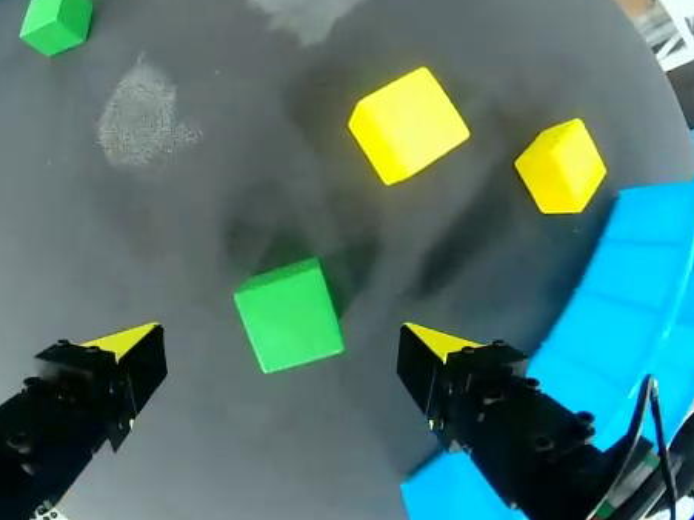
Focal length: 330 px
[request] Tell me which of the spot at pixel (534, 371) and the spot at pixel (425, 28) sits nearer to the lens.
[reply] The spot at pixel (425, 28)
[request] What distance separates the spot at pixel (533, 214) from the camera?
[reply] Roughly 0.135 m
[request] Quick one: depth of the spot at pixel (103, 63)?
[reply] Roughly 0.105 m
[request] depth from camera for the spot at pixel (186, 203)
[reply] Roughly 0.120 m
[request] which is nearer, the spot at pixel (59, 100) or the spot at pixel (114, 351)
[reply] The spot at pixel (114, 351)
